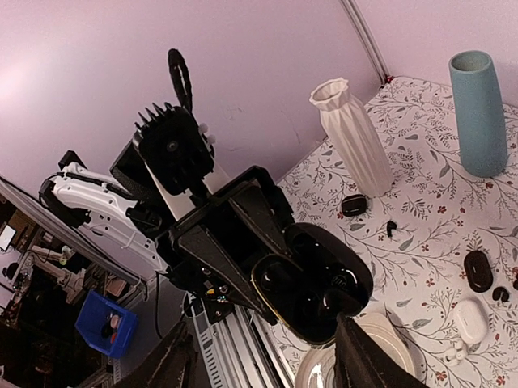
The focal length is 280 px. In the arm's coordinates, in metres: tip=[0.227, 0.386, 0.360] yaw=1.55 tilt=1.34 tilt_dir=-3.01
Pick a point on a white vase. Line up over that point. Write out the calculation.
White vase: at (348, 125)
Where the gripper would land: (293, 345)
Offset right in the picture ≈ 0.066 m
Offset up in the picture ≈ 0.341 m
Picture right, in the arm's axes = (cos(yaw), sin(yaw)) = (cos(1.55), sin(1.55)) = (0.021, 1.000)
Picture up, in the arm's axes = (-sin(yaw), cos(yaw)) = (-1.000, 0.021)
Move = offset right × picture right + offset up × picture up = 0.066 × (0.021, 1.000) + 0.341 × (-1.000, 0.021) = (-0.340, 0.073) m
Goal = tip + move = (0.227, 0.386) + (-0.340, 0.073) = (-0.113, 0.459) m
Length of the move = √((-0.340)² + 0.073²) = 0.348 m
Already lined up (within 0.02 m)? 0.348 ≥ 0.02, so no
